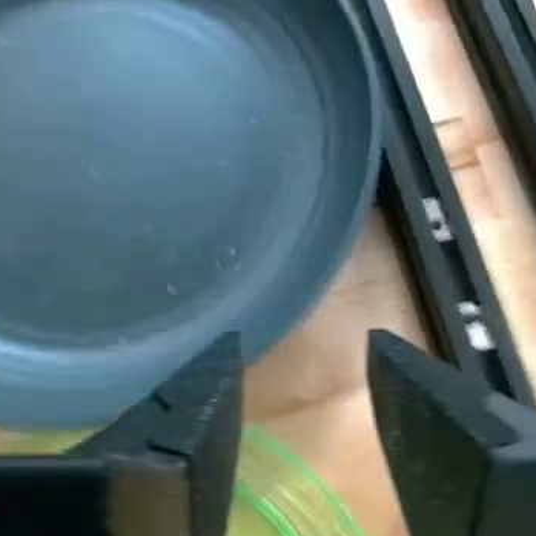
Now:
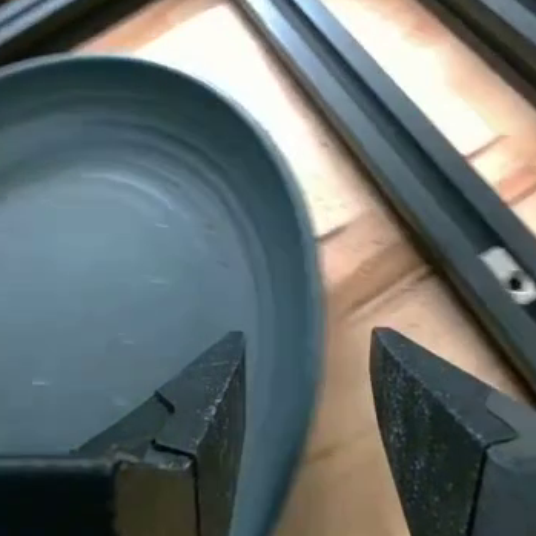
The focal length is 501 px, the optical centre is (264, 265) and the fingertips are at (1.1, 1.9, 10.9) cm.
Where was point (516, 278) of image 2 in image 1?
[439, 222]
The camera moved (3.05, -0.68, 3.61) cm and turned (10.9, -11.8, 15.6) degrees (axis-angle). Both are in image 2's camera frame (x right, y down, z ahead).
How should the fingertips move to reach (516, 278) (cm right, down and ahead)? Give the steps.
Same point in image 1: (439, 222)
Lens distortion: small
Corrected for the turn = (439, 222) rotated by (-10.9, 11.8, -15.6) degrees = (556, 253)
Parallax in x = 556 - 516 = 40 px
Pixels from centre = 556 - 264 = 292 px
Depth = (focal length * move right - pixels from centre * move ahead) / parallax = (501 * 3.05 - 292 * 3.61) / 40 = (1528.05 - 1054.12) / 40 = 473.93 / 40 = 11.8 cm
Right of the camera = (x - centre x) * depth / focal length = (516 - 264) * 11.8 / 501 = 5.9 cm
Down from the camera = (y - centre y) * depth / focal length = (278 - 265) * 11.8 / 501 = 0.3 cm
Offset = (right, down, depth) - fingertips = (5.9, 0.3, 11.8) - (1.1, 1.9, 10.9) = (4.8, -1.6, 0.9) cm
Would the fingertips close on that exact spot? no
